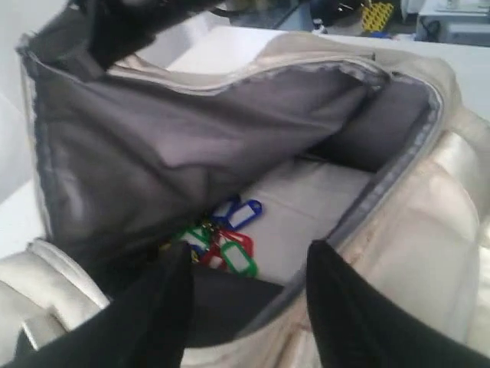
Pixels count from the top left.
Input: Can you confirm the jaws are lined up with the blue tag at (249, 211) to within 50 millimetres?
Output: No.
Input: How far ahead, along the approach direction, is the blue tag at (249, 211) from the gripper fingers? A rough figure will do.
Output: Roughly 251 millimetres.
